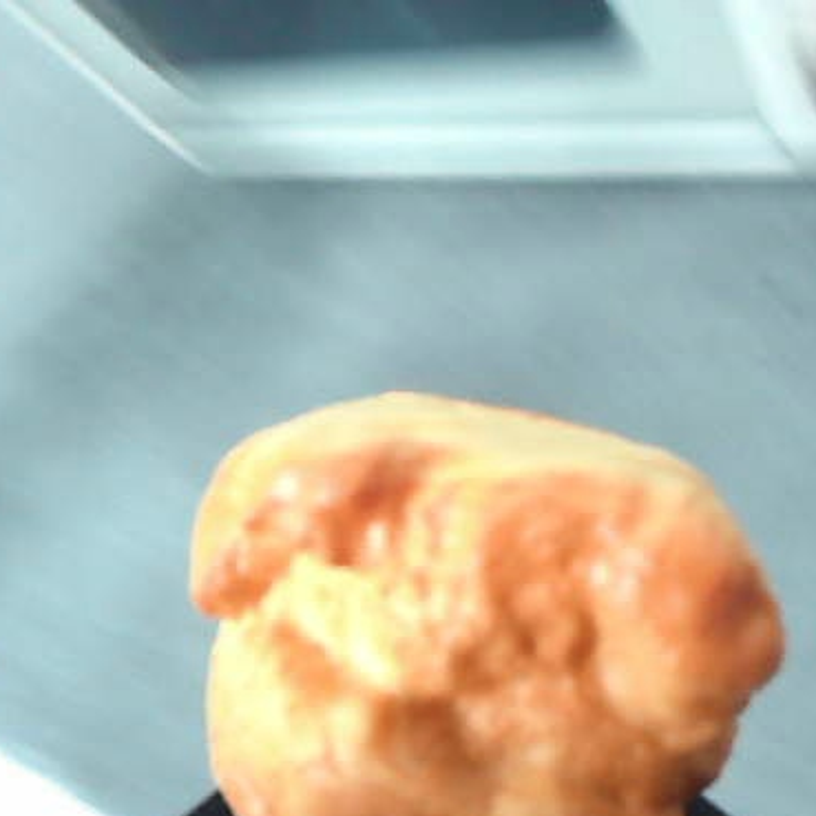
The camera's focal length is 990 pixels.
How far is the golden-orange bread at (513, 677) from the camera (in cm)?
8.2
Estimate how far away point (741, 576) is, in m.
0.078
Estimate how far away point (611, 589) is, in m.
0.076
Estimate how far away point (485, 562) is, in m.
0.075
